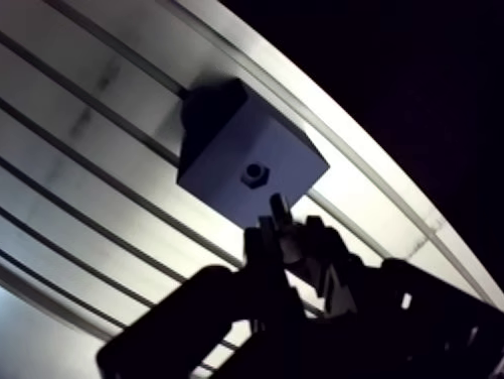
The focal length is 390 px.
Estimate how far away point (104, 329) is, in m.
0.414
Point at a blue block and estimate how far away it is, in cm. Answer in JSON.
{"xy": [244, 151], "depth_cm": 24.7}
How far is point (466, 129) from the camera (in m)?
1.267
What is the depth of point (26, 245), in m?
0.357
